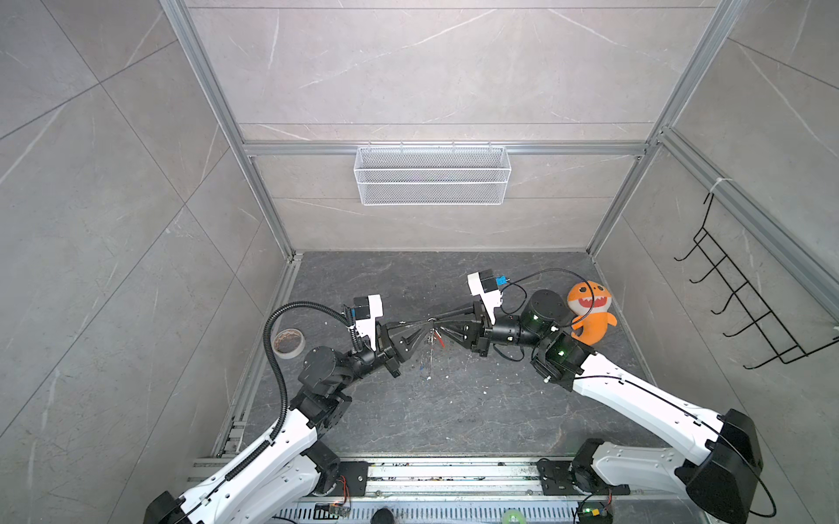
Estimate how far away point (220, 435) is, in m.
0.866
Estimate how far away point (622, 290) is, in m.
1.101
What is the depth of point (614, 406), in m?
0.503
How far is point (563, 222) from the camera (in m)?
1.166
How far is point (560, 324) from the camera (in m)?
0.496
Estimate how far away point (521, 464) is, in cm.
78.3
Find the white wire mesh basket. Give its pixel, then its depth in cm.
(402, 182), 94.6 cm
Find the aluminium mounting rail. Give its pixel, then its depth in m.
(413, 491), 0.743 m
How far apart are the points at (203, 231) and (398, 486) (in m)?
0.782
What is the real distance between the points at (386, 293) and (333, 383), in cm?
58.9
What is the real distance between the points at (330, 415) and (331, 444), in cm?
32.6
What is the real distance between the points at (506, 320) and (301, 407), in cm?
38.6
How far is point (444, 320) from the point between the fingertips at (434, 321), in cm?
2.6
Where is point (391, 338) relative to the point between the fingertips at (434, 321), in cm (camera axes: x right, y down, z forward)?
-7.5, 2.3, -4.5
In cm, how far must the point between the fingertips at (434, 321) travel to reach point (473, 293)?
9.9
